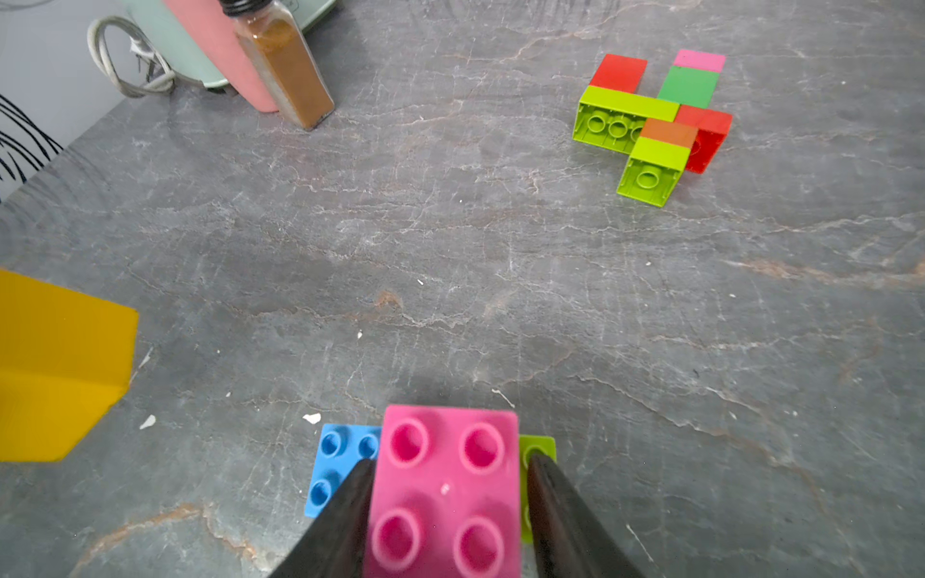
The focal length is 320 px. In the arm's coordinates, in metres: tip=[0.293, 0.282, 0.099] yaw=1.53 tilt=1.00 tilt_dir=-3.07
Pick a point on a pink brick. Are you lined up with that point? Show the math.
Pink brick: pixel (446, 490)
Spot straight below the gripper: (455, 472)
Error right in the image: about 0.003 m
Error up in the image: about -0.004 m
Image right, in the arm's axes = (cos(yaw), sin(yaw)) = (cos(1.53), sin(1.53)) = (0.041, 0.999)
Image up, in the arm's axes = (-sin(yaw), cos(yaw)) = (-0.999, 0.041)
Move = error right * image right + error up * image up = 0.003 * (0.041, 0.999) + (-0.004) * (-0.999, 0.041) = (0.004, 0.003) m
Target = tip + move = (0.293, 0.282) + (0.004, 0.003) = (0.297, 0.285) m
Distance to move = sqrt(0.004^2 + 0.003^2) = 0.005 m
Lined up (within 0.02 m)? 0.005 < 0.02, so yes
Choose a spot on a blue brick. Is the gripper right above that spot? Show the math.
Blue brick: pixel (333, 466)
Spot straight below the gripper: (455, 472)
Error right in the image: about -0.052 m
Error up in the image: about 0.003 m
Image right, in the arm's axes = (cos(yaw), sin(yaw)) = (cos(1.53), sin(1.53)) = (0.041, 0.999)
Image up, in the arm's axes = (-sin(yaw), cos(yaw)) = (-0.999, 0.041)
Move = error right * image right + error up * image up = -0.052 * (0.041, 0.999) + 0.003 * (-0.999, 0.041) = (-0.005, -0.052) m
Target = tip + move = (0.293, 0.282) + (-0.005, -0.052) = (0.288, 0.230) m
Distance to move = sqrt((-0.005)^2 + (-0.052)^2) = 0.052 m
Lined up (within 0.02 m)? 0.052 >= 0.02, so no
